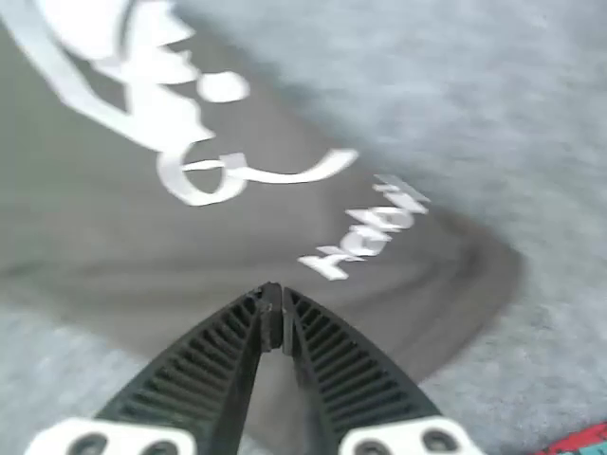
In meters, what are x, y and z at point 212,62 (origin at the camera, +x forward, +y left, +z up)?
(0.163, 0.038, 0.063)

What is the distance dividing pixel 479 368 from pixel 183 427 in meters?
0.186

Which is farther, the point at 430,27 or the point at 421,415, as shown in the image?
the point at 430,27

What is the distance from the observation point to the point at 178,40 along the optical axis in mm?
159

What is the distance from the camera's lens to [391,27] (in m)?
0.160

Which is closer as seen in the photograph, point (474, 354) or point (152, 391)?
point (152, 391)

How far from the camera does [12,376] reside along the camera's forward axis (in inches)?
8.62

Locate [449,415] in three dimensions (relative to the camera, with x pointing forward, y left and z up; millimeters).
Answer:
(236, -75, -103)

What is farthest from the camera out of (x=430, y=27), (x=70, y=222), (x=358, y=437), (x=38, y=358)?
(x=38, y=358)

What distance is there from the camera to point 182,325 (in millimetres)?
209

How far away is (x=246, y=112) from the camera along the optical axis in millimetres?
170

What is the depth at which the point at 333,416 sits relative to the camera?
0.272 feet

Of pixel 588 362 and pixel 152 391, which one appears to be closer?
pixel 152 391

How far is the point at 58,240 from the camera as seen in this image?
0.189m

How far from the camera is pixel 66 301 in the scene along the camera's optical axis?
0.663 ft

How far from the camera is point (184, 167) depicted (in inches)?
7.02

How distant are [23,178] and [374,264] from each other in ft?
0.508

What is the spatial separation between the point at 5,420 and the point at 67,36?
20.6 cm

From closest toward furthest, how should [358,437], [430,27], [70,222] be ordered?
[358,437] < [430,27] < [70,222]

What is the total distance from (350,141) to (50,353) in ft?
0.590

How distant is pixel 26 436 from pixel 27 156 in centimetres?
16.4

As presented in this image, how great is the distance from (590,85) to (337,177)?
4.20 inches

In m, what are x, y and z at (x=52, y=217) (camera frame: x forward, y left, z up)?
(0.185, 0.112, 0.004)
